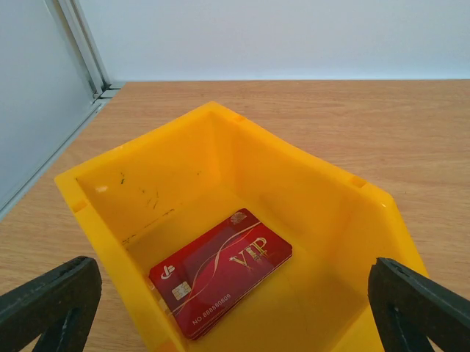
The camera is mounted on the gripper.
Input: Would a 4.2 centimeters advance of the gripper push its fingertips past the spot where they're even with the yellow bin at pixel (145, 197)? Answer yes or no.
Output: no
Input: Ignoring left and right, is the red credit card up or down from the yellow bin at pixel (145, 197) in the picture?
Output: down
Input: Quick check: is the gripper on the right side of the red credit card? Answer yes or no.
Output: yes
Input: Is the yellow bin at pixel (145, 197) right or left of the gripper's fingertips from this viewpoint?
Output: left
